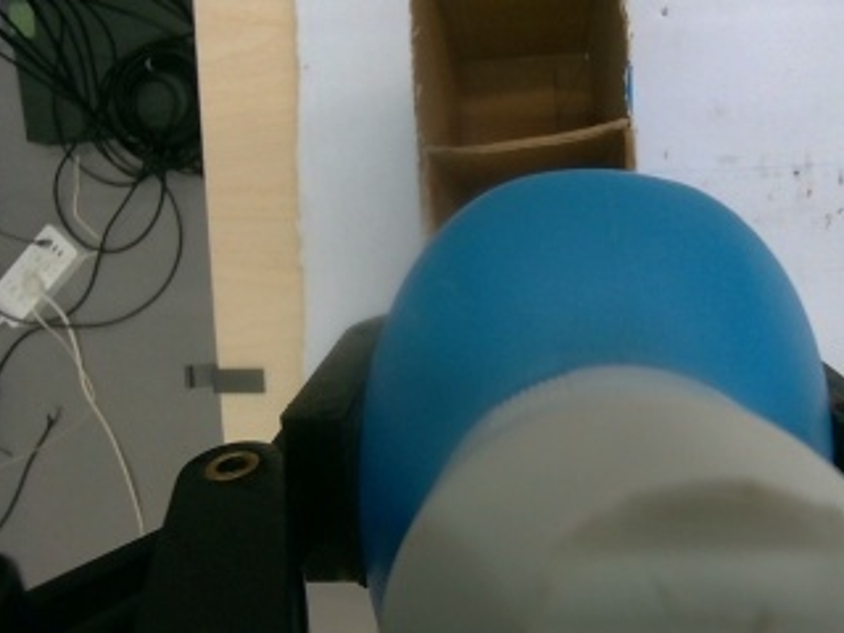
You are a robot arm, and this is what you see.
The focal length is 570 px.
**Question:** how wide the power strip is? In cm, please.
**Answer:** 10.4

